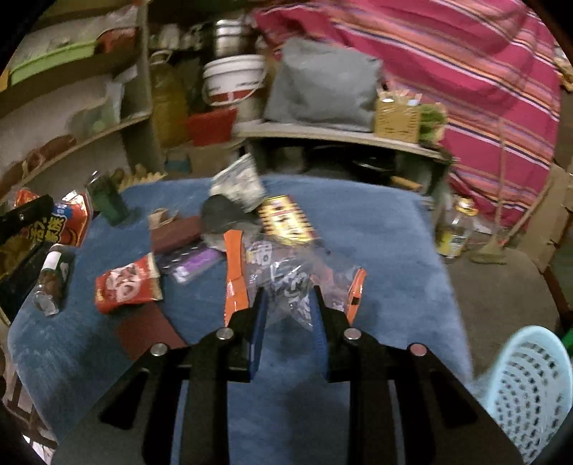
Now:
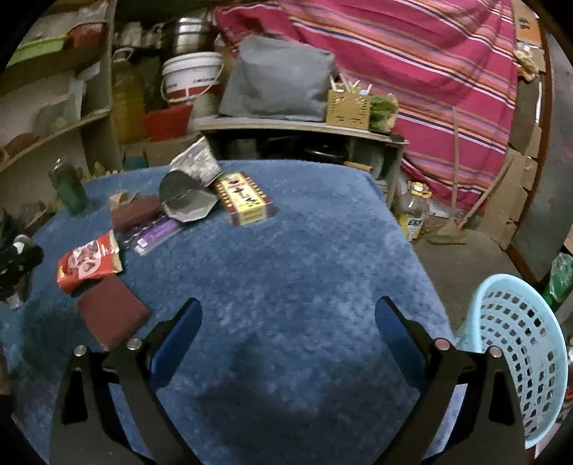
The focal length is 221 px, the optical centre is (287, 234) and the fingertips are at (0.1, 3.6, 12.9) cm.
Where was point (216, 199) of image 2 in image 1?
[260, 229]
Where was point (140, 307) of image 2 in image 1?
[178, 341]
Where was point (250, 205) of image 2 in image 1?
[295, 239]
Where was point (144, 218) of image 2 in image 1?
[185, 242]
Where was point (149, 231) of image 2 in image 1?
[190, 258]
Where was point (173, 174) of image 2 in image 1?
[215, 199]
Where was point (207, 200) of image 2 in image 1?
[250, 231]
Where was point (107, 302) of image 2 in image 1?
[146, 330]
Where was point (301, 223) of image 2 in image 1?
[345, 262]
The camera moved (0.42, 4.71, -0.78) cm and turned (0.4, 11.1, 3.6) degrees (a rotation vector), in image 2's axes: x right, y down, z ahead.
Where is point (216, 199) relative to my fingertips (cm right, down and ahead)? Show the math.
In image 1: (260, 229)
Lens distortion: small
With the camera's turn undone = (260, 229) rotated by (-0.4, -11.1, -3.6) degrees = (215, 234)
Disparity in y = 234 - 199 = 35 px
Pixels from centre = 234 - 234 = 0 px
Depth = (focal length * move down - pixels from centre * move ahead) / disparity = (221 * 4.71 - 0 * (-0.78)) / 35 = (1040.91 - 0) / 35 = 1040.91 / 35 = 29.7 cm
Right of the camera ≈ -9.9 cm
Down from the camera ≈ -4.9 cm
Offset = (right, down, depth) - fingertips = (-9.9, -4.9, 29.7) - (0.1, 3.6, 12.9) = (-10.0, -8.5, 16.8) cm
Between the fingers? no
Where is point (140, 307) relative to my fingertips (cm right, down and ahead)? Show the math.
In image 1: (178, 341)
Lens distortion: too large to triangulate
Depth ≈ 15.7 cm
Right of the camera ≈ -13.1 cm
Down from the camera ≈ 6.5 cm
Offset = (right, down, depth) - fingertips = (-13.1, 6.5, 15.7) - (0.1, 3.6, 12.9) = (-13.2, 2.9, 2.8) cm
Between the fingers? no
